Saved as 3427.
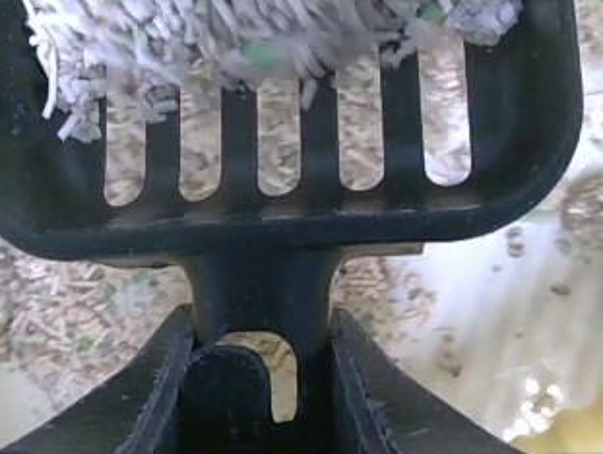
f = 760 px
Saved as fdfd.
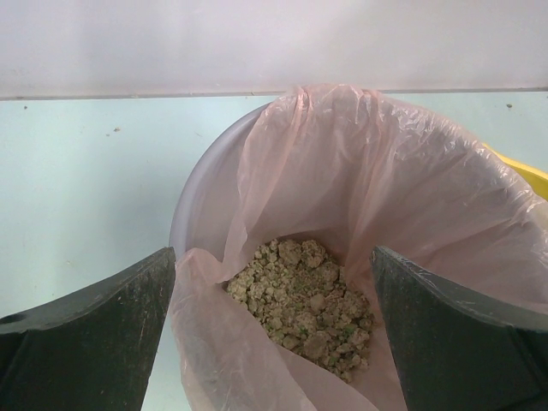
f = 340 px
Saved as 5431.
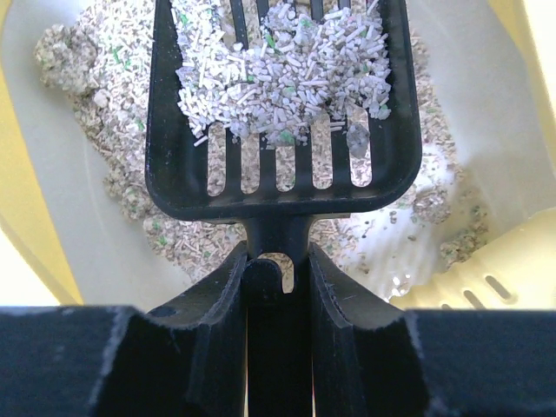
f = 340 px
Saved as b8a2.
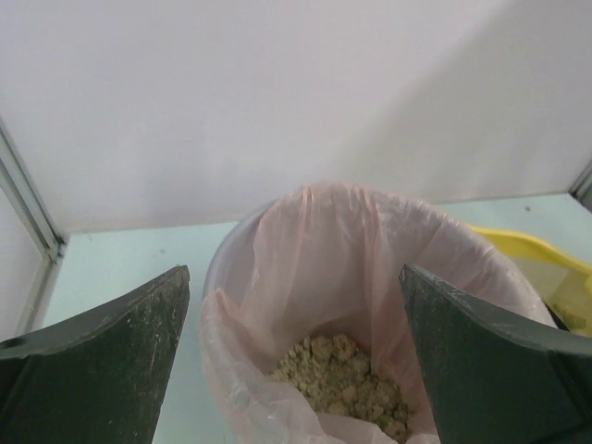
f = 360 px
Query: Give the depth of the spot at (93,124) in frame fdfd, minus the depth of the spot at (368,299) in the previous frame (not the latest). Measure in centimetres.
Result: 34.4 cm
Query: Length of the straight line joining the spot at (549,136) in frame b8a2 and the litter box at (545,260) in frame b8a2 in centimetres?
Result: approx. 28.2 cm
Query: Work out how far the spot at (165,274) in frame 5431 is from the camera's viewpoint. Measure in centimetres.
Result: approx. 26.1 cm
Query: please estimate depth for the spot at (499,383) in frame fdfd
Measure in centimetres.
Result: approx. 6.4 cm
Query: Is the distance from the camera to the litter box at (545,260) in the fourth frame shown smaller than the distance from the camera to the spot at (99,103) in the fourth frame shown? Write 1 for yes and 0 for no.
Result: 0
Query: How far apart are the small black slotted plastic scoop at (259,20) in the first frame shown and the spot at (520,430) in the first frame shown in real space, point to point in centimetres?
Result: approx. 17.1 cm
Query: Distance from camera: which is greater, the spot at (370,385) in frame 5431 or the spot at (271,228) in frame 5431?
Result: the spot at (271,228) in frame 5431
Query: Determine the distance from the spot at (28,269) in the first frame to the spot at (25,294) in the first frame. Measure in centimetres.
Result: approx. 0.9 cm
